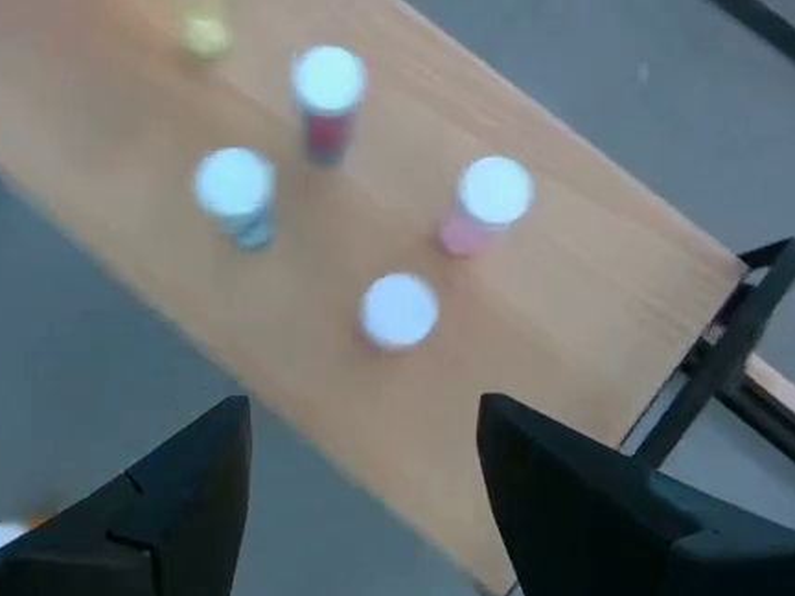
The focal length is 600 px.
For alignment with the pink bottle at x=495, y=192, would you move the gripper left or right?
right
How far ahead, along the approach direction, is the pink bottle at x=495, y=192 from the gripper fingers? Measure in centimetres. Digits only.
12.9
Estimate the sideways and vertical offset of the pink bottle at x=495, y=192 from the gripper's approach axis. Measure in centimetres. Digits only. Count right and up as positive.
[5.3, 2.5]
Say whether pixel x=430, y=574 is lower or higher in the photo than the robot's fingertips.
lower
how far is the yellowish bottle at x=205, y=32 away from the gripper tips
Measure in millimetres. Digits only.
239
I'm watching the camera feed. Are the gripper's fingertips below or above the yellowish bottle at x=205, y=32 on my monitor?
below
